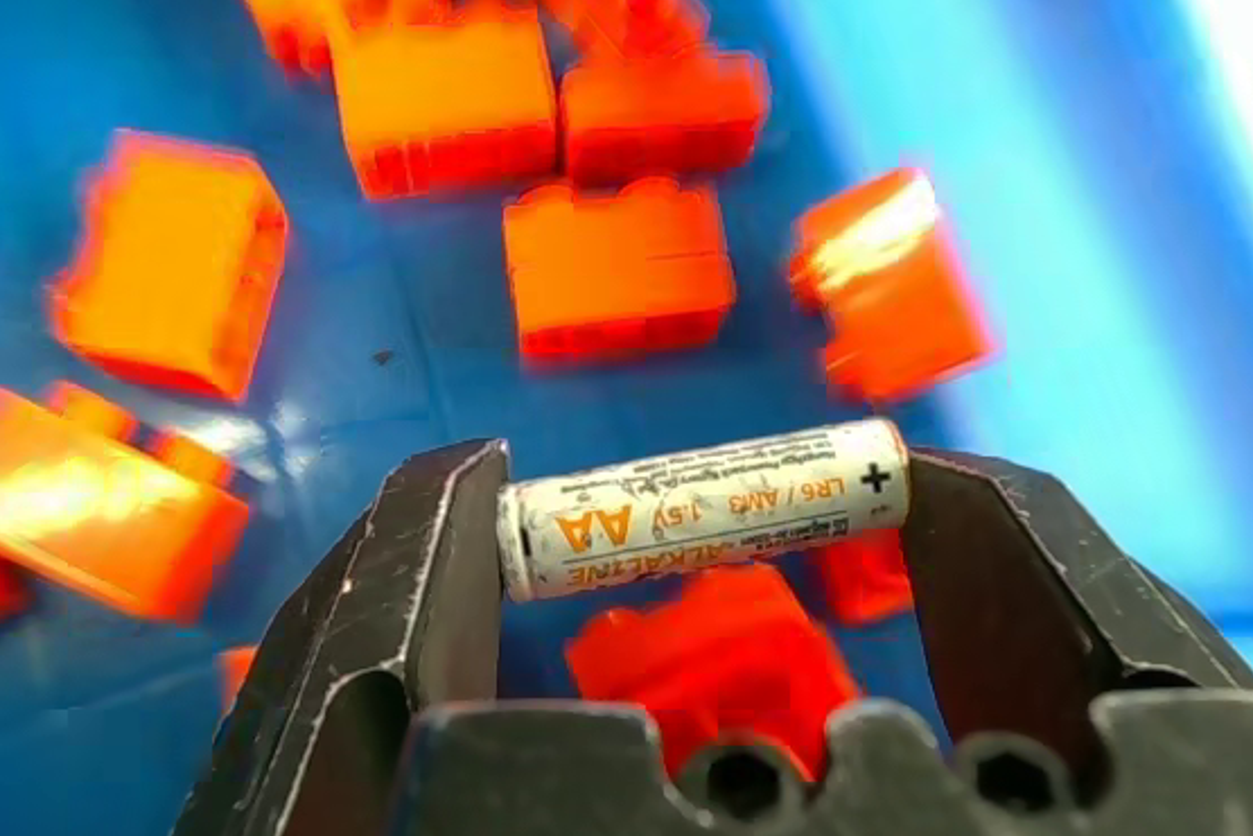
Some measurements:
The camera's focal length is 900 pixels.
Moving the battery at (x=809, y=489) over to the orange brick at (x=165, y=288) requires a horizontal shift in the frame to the left.
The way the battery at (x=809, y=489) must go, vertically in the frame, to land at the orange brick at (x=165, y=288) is up.
